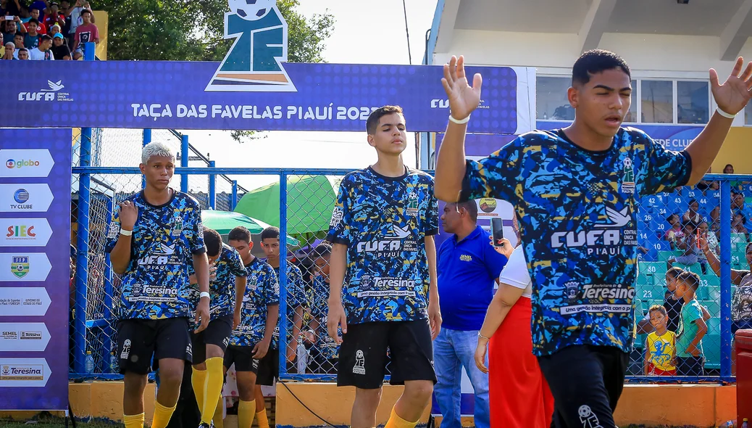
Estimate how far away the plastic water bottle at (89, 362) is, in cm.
688.7
